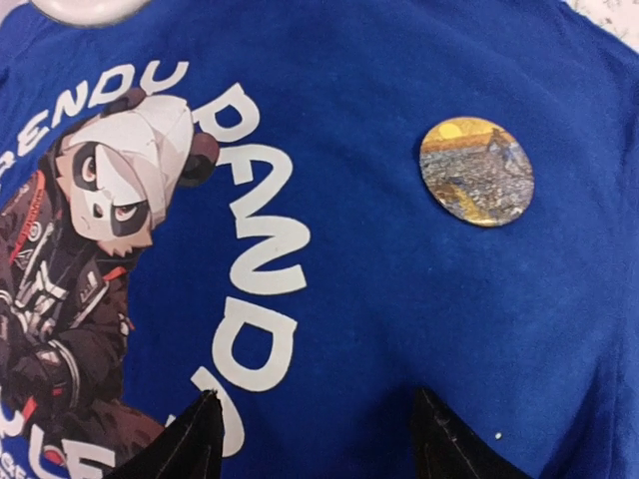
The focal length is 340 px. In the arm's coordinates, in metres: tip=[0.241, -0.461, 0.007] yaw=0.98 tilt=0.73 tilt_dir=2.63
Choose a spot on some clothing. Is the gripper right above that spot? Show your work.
Clothing: at (307, 286)
Going straight down, the gripper lands at: (318, 404)
Gap right in the picture ~ -0.003 m
Gap up in the picture ~ 0.038 m
Picture right, in the arm's axes = (cos(yaw), sin(yaw)) = (cos(0.98), sin(0.98)) = (0.557, 0.830)
Picture up, in the arm's axes = (-sin(yaw), cos(yaw)) = (-0.830, 0.557)
Move = gap right * picture right + gap up * picture up = -0.003 * (0.557, 0.830) + 0.038 * (-0.830, 0.557) = (-0.033, 0.019) m
Goal = tip + move = (0.241, -0.461) + (-0.033, 0.019) = (0.208, -0.442) m
Distance to move = sqrt((-0.033)**2 + 0.019**2) = 0.038 m
Lined up (within 0.02 m)? 0.038 >= 0.02, so no
